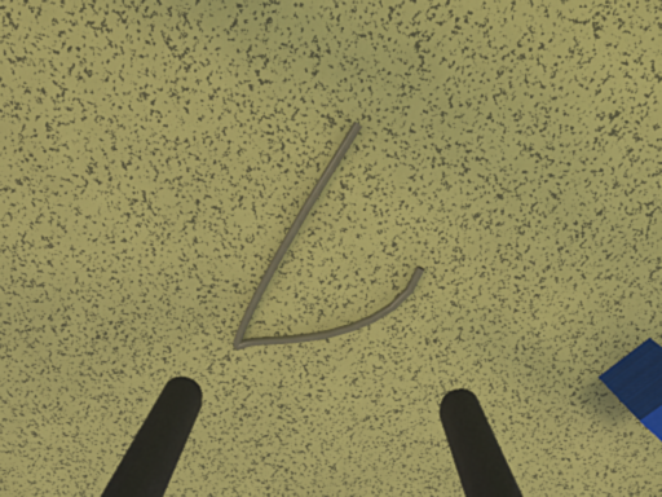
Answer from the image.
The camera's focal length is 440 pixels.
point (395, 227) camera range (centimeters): 29.2
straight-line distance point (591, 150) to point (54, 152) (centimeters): 33.7
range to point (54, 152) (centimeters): 27.0
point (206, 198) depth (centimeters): 28.2
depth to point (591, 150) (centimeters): 27.6
